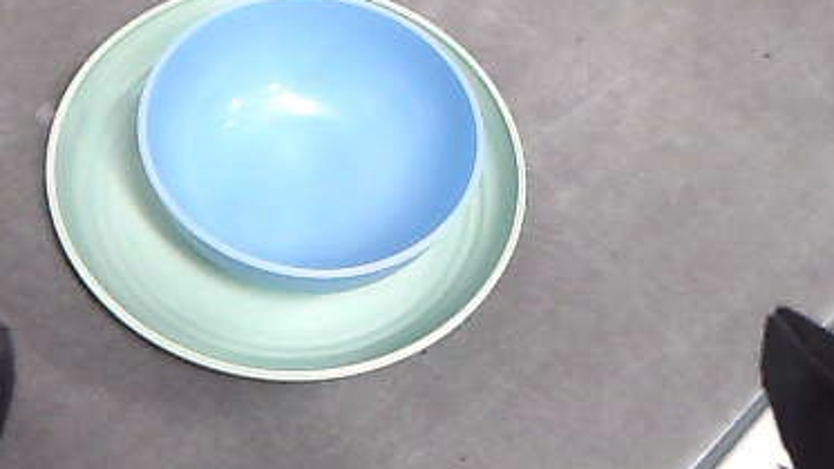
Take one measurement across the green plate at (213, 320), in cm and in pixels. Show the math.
Physical size ≈ 20.2 cm
Edge pixels: (48, 179), (524, 179)
Size in the image = 524 - 48 = 476 px
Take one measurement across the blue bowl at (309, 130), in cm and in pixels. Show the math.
Physical size ≈ 13.8 cm
Edge pixels: (197, 25), (421, 249)
Size in the image = sqrt((421 - 197)^2 + (249 - 25)^2) = 317 px
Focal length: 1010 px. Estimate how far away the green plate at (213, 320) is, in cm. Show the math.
Depth = focal length * physical size / size in the image = 1010 * 20.2 / 476 = 42.9 cm
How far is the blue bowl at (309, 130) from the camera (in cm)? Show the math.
Depth = focal length * physical size / size in the image = 1010 * 13.8 / 317 = 44.0 cm
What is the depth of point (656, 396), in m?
0.413
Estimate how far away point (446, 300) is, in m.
0.420
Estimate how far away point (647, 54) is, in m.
0.529
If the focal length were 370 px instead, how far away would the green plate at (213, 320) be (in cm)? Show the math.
Depth = focal length * physical size / size in the image = 370 * 20.2 / 476 = 15.7 cm
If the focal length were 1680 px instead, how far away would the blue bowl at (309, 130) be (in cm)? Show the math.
Depth = focal length * physical size / size in the image = 1680 * 13.8 / 317 = 73.1 cm
